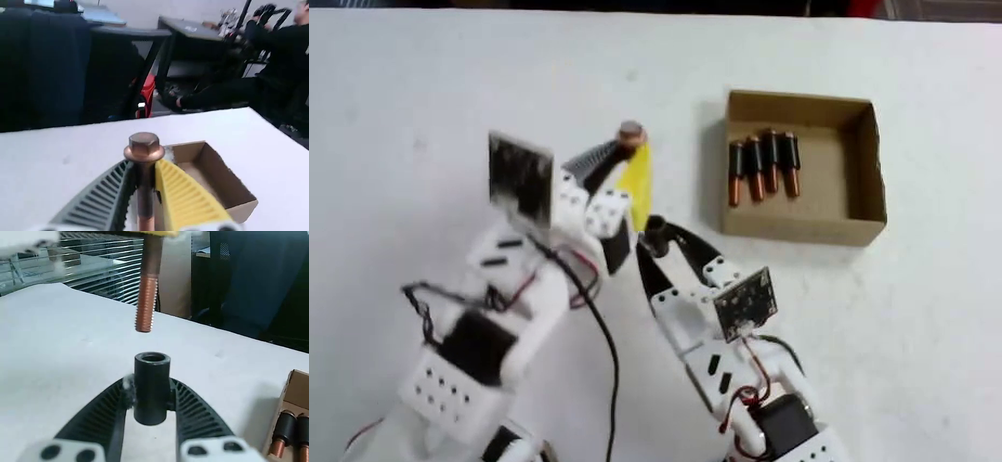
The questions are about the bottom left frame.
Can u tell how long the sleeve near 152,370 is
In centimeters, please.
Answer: Around 4.2 cm, longest side.
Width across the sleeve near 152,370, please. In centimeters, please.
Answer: I'd estimate 2.0 cm.
